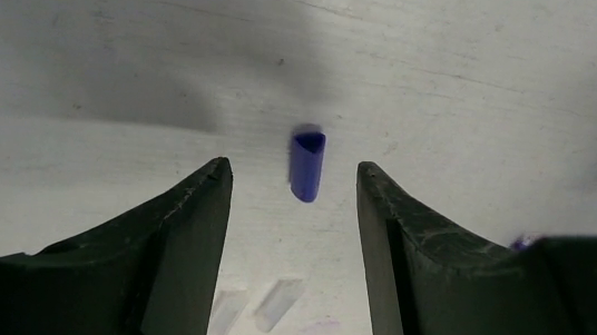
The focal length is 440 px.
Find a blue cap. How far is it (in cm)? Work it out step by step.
Pixel: (307, 167)
Edge pixels: (289, 160), (322, 165)
Size in the image = sqrt((322 - 289)**2 + (165 - 160)**2) = 33 px
Real size ~ 1.4 cm
Depth = focal length * real size / size in the image = 440 * 1.4 / 33 = 18.7 cm
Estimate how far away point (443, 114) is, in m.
0.18
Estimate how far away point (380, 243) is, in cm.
9.9
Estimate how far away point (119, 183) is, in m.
0.17
